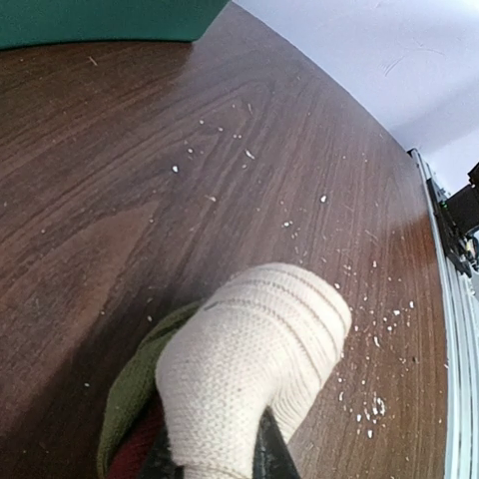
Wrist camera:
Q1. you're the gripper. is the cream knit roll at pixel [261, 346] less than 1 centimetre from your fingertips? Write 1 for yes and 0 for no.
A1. 0

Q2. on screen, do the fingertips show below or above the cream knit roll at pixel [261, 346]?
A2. below

